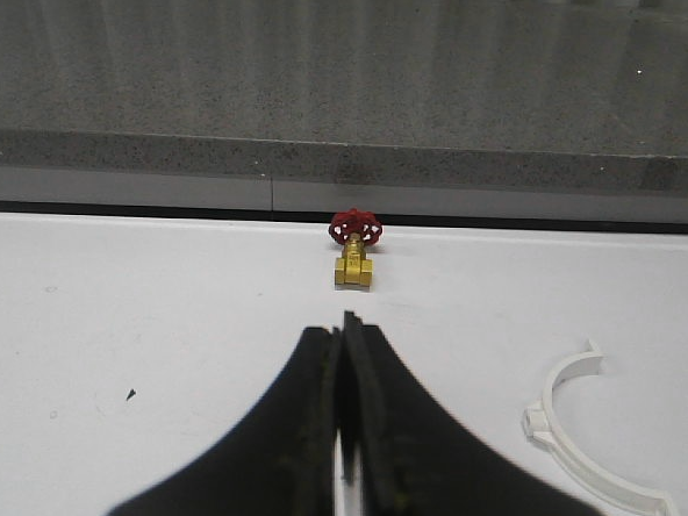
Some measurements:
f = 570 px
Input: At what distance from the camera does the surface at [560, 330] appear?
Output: 0.498 m.
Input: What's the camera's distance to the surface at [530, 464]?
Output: Estimated at 0.398 m.
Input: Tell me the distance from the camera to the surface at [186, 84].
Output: 0.648 m from the camera.
